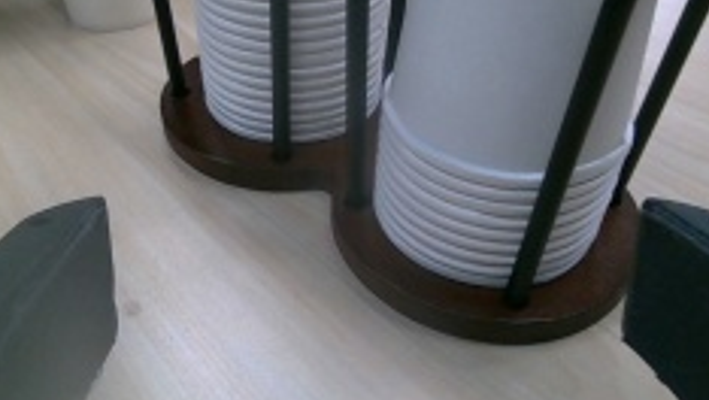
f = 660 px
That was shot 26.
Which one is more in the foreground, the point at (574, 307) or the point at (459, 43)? The point at (459, 43) is nearer.
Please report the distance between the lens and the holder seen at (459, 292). Approximately 0.205 m.
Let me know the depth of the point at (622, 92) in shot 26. Looks like 0.174 m.
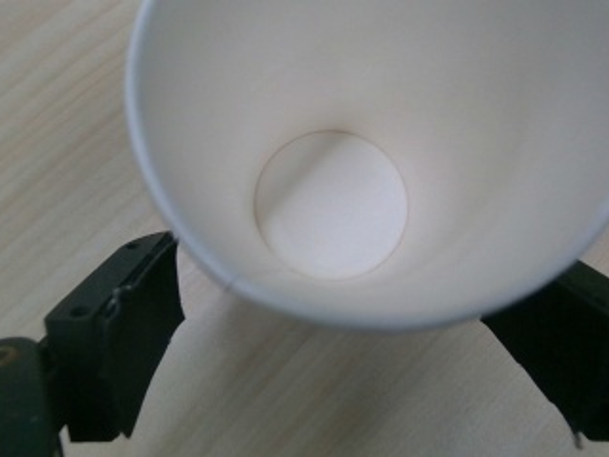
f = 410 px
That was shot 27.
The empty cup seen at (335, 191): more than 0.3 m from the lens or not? no
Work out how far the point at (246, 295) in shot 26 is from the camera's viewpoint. It's about 0.216 m away.
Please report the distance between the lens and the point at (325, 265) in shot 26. About 0.228 m.
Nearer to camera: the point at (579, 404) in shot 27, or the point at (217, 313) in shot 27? The point at (579, 404) in shot 27 sits closer.
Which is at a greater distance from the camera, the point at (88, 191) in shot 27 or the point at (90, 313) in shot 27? I'd go with the point at (88, 191) in shot 27.
